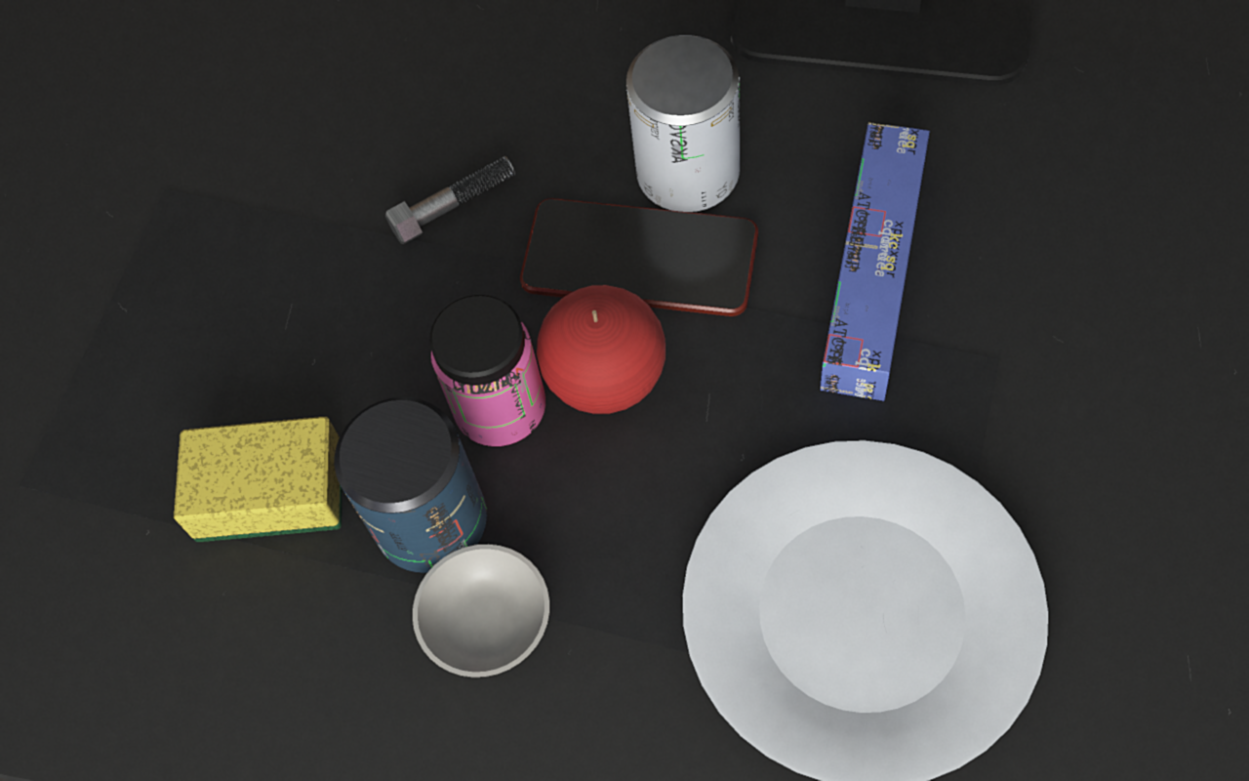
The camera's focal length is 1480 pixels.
(1) How much jaw opening does the bowl seen at x=480, y=610 require?
Solution: 3.3 inches
(2) Can the hand, opened 2 inches, get around the can seen at x=411, y=481? (yes/no)
Solution: no
(3) Q: distance between the bowl seen at x=480, y=610 and the plate seen at x=865, y=613?
Solution: 9.4 inches
